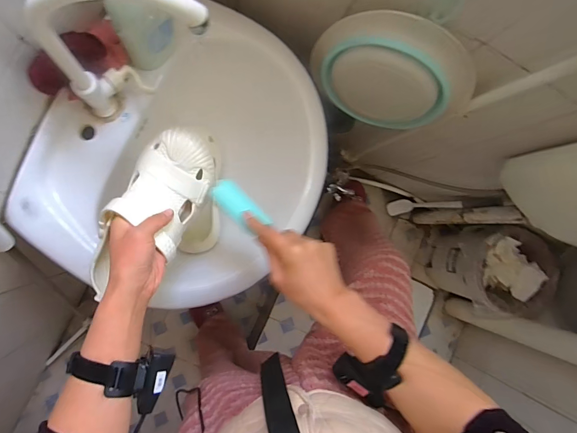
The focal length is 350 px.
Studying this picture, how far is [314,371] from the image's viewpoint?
49.0 cm

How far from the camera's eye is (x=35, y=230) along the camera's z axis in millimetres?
518

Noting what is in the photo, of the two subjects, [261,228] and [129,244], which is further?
[261,228]

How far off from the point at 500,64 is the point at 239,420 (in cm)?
63.1

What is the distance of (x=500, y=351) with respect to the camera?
1111 millimetres

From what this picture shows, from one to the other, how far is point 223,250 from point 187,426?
27.8 centimetres

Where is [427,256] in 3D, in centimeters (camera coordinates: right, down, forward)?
(49.1, 14.2, 126.6)

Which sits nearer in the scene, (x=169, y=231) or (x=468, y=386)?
(x=468, y=386)

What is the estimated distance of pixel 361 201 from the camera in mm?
1163

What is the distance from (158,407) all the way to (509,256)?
4.074 feet

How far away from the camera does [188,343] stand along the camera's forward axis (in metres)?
1.220

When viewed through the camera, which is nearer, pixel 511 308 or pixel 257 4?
pixel 257 4

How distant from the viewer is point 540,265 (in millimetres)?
1053

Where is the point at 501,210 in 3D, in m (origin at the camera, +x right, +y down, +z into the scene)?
(0.547, -0.015, 0.928)

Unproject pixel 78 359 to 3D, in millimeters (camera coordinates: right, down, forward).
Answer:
(-222, 151, 352)

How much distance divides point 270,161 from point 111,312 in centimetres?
39.2

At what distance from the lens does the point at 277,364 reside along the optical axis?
0.462 metres

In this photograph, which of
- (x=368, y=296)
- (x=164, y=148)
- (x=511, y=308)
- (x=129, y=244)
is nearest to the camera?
(x=129, y=244)

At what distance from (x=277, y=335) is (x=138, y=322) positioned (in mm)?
840

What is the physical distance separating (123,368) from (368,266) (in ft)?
1.625

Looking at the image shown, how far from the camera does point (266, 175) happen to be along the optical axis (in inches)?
26.17

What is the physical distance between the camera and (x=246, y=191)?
0.684 meters

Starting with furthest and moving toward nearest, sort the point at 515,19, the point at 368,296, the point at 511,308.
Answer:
the point at 511,308 > the point at 368,296 > the point at 515,19
